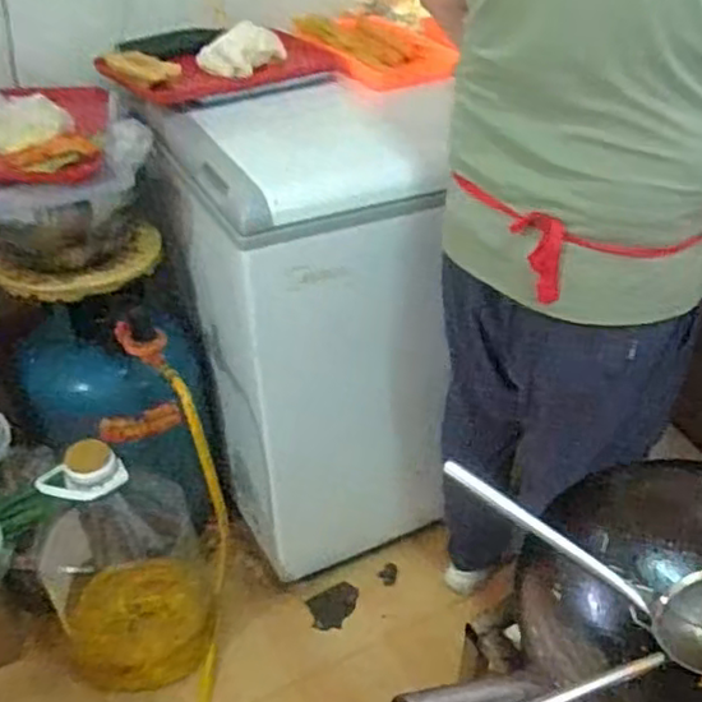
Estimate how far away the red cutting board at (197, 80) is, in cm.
139.9
